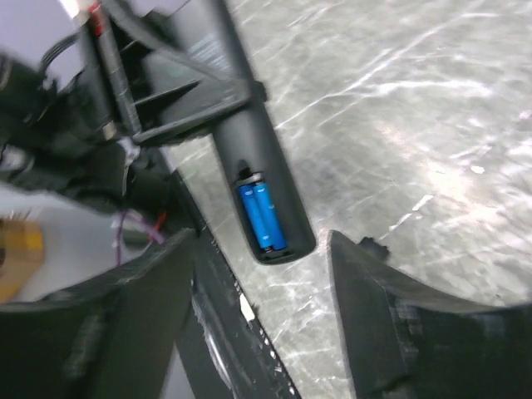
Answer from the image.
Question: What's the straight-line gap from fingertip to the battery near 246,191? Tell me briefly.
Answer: Distance from the fingertips to the battery near 246,191: 6 cm.

